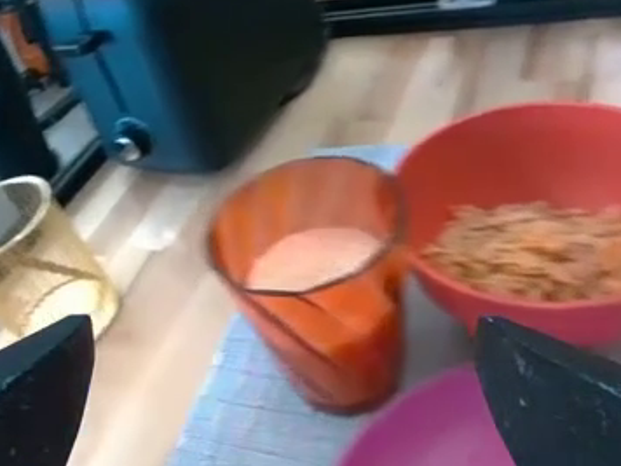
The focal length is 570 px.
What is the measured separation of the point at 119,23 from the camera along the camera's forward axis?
1.278 ft

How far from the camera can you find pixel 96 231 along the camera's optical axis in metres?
0.47

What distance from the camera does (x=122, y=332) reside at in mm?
376

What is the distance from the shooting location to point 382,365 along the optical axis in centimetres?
27.7

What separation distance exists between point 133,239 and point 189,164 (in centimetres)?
7.9

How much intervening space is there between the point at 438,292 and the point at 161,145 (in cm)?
28.1

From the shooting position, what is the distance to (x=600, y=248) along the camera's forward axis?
308 millimetres

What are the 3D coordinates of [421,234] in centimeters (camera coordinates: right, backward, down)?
(6.2, -33.5, 0.1)

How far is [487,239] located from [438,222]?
0.03 meters

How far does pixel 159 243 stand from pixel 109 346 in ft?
0.32

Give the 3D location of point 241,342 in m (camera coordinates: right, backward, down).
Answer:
(-0.044, -0.350, 0.068)

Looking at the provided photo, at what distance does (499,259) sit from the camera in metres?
0.31

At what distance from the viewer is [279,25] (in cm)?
51.1

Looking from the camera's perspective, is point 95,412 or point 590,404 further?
point 95,412

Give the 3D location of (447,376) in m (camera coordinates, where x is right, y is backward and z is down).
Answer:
(0.063, -0.277, 0.068)

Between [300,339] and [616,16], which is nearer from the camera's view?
[300,339]

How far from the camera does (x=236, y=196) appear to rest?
27.3 cm

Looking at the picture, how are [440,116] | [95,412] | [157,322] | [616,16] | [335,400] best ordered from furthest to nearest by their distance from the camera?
[616,16] → [440,116] → [157,322] → [95,412] → [335,400]

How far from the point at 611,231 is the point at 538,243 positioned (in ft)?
0.14

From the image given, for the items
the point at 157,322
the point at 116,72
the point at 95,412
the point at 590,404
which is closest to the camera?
the point at 590,404

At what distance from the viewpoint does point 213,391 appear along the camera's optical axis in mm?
326

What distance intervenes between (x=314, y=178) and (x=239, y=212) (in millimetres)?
41

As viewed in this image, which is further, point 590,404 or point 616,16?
point 616,16
